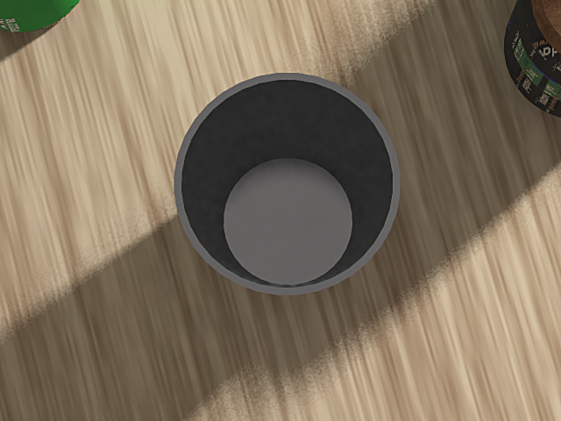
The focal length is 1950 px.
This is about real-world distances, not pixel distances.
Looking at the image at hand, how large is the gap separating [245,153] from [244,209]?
3.1 cm

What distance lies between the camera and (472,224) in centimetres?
86.9

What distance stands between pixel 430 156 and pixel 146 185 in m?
0.13

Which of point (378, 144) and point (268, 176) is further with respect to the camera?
point (268, 176)

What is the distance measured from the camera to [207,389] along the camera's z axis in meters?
0.86

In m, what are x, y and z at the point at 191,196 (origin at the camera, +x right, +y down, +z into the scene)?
(-0.036, -0.006, 0.795)

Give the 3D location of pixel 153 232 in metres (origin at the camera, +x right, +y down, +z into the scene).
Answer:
(-0.056, 0.010, 0.869)

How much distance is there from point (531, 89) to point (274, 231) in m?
0.13

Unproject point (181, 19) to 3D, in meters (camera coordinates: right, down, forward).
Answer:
(-0.045, -0.086, 0.886)

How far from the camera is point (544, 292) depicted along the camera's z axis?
0.86 meters

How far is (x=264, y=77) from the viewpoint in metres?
0.78

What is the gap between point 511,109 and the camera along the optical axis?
0.88m

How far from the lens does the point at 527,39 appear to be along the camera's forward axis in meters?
0.81

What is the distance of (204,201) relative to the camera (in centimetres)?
82.3

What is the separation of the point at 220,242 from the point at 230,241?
2.3cm

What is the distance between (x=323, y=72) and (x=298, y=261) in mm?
88

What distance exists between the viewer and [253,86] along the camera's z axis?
78.4 centimetres

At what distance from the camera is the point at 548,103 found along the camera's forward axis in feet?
2.81

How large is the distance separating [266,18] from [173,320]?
14.3cm

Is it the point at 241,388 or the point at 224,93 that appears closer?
the point at 224,93

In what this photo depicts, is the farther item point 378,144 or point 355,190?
point 355,190
